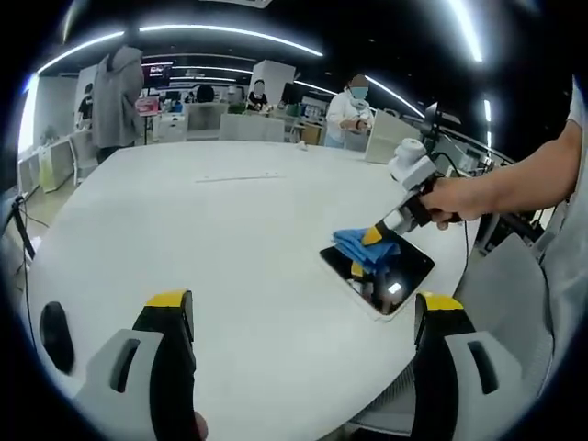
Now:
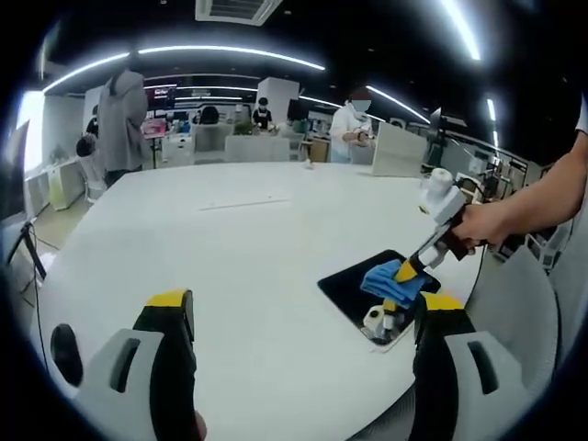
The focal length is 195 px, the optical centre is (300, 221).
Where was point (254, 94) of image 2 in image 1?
[249, 76]
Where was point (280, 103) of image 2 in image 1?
[275, 86]
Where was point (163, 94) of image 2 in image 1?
[158, 72]
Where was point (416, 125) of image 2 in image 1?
[410, 118]
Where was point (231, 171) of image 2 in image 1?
[226, 149]
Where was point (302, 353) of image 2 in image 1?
[309, 324]
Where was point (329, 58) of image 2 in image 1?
[327, 44]
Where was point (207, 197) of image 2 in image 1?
[202, 172]
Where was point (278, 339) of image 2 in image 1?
[283, 310]
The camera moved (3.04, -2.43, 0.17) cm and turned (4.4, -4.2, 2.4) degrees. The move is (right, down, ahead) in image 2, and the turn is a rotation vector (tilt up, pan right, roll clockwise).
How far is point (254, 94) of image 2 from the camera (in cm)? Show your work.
In image 1: (249, 76)
Lens distortion: too large to triangulate
Depth by eye ≈ 420.7 cm
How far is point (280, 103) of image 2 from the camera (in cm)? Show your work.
In image 1: (275, 86)
Lens distortion: too large to triangulate
Depth by eye ≈ 360.5 cm
